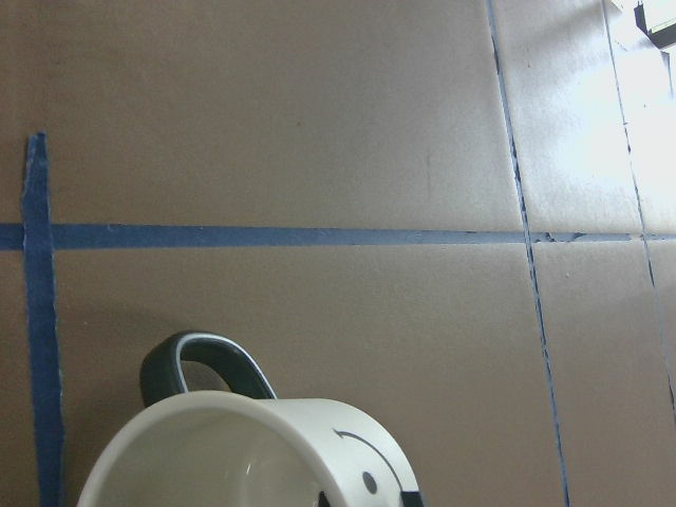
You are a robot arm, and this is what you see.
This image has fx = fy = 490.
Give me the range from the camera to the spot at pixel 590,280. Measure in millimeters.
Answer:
Approximately 549 mm.
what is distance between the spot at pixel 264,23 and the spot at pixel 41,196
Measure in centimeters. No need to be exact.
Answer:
Approximately 16 cm.
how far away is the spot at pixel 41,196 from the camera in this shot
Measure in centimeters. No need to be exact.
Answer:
Approximately 18 cm.
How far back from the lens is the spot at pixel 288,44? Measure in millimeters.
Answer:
Approximately 283 mm.
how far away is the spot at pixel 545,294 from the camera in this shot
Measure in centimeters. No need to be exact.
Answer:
Approximately 47 cm.
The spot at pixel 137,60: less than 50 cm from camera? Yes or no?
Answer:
Yes.
